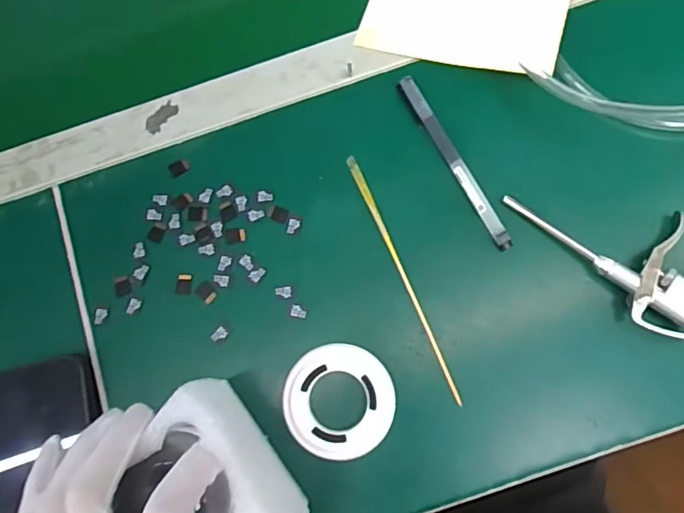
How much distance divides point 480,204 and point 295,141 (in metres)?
0.144

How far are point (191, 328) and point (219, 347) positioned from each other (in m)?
0.025

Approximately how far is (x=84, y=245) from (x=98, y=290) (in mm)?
37

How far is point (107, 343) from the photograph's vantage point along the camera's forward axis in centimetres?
38.7

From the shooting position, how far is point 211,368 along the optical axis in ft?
1.210

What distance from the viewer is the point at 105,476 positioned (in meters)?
0.258

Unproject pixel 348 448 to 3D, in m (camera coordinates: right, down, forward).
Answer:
(0.004, 0.126, 0.345)

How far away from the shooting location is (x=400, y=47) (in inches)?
16.03

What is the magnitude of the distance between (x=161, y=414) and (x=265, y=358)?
0.100 m

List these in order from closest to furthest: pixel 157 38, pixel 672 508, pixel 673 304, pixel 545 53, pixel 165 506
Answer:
pixel 165 506 → pixel 673 304 → pixel 545 53 → pixel 157 38 → pixel 672 508

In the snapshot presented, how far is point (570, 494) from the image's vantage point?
0.531 m

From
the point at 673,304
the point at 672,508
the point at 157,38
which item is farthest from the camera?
the point at 672,508

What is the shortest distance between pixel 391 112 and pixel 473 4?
112mm

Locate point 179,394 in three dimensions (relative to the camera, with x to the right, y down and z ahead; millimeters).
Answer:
(-87, 74, 280)

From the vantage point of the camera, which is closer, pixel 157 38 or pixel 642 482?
pixel 157 38

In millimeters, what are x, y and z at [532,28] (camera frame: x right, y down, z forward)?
(141, -170, 394)

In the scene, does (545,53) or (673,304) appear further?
(545,53)

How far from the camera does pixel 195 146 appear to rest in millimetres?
408

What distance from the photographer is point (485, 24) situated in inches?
15.97

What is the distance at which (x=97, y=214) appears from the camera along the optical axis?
0.393 m

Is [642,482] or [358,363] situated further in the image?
[642,482]

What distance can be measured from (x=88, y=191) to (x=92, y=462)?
216 mm

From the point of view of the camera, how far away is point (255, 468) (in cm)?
29.9
